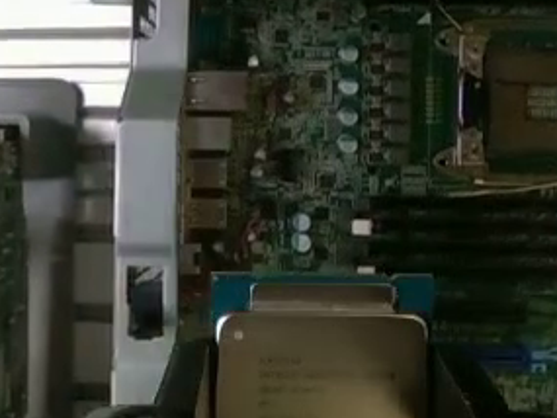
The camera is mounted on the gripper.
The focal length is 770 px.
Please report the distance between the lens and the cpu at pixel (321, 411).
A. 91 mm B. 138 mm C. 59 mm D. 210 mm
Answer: B
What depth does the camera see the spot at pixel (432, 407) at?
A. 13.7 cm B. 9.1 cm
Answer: A
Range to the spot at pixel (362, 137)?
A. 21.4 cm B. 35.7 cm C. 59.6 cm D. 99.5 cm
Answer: B
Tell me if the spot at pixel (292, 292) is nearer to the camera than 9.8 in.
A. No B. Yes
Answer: B
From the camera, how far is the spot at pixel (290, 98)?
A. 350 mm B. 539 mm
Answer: A
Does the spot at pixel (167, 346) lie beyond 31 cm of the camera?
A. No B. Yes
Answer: A
